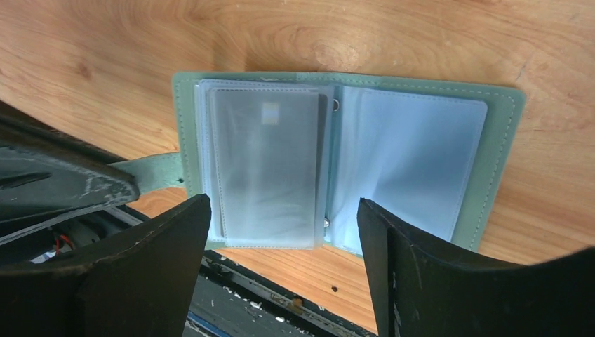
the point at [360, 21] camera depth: 13.7 cm
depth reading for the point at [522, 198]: 13.5 cm
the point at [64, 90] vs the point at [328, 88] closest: the point at [328, 88]
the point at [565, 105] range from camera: 11.7 cm
